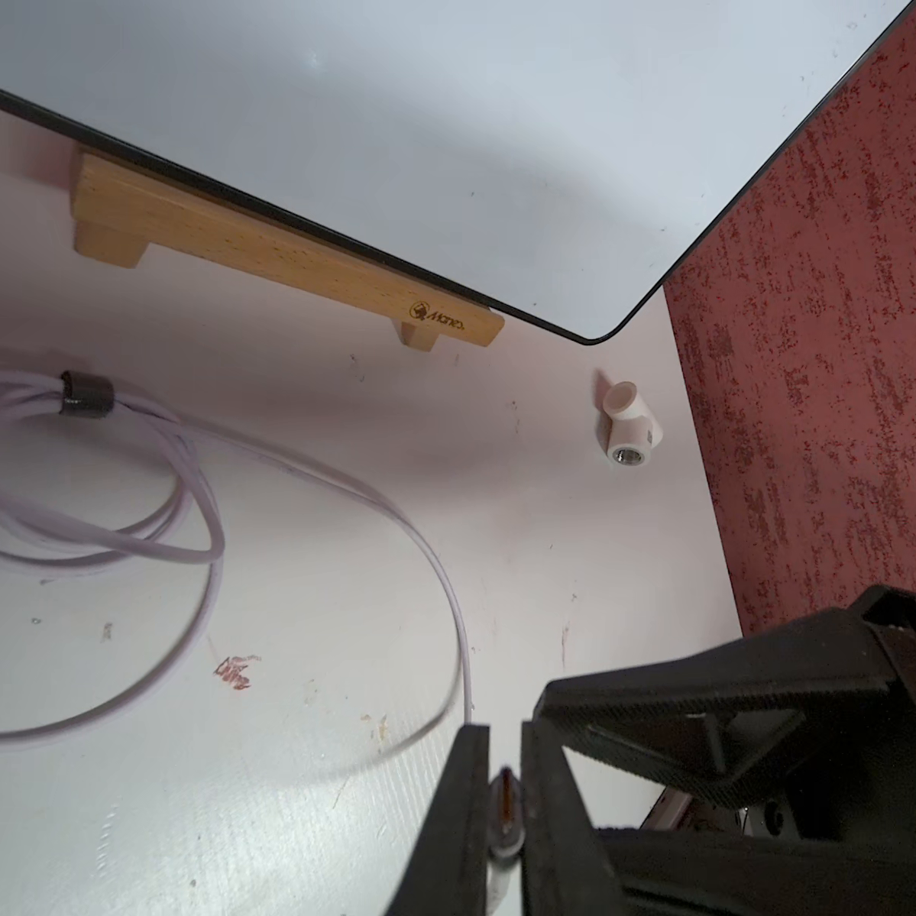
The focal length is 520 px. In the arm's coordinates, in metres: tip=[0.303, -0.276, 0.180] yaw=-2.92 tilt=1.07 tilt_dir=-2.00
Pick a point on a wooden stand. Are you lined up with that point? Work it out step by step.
Wooden stand: pixel (287, 255)
Going straight down, the gripper lands at: (188, 684)
Gap right in the image ~ -0.008 m, ignoring height (the point only appears right of the landing spot because of the viewpoint)
Gap up in the image ~ 0.154 m
Image right, in the arm's axes = (cos(yaw), sin(yaw)) = (cos(-2.92), sin(-2.92)) = (-0.976, -0.220)
Image up, in the arm's axes = (-sin(yaw), cos(yaw)) = (0.220, -0.976)
Move = gap right * image right + gap up * image up = -0.008 * (-0.976, -0.220) + 0.154 * (0.220, -0.976) = (0.042, -0.149) m
New position = tip + move = (0.303, -0.276) + (0.042, -0.149) = (0.345, -0.425) m
Distance to move = sqrt(0.042**2 + (-0.149)**2) = 0.155 m
Lined up (within 0.02 m)? 0.155 >= 0.02, so no
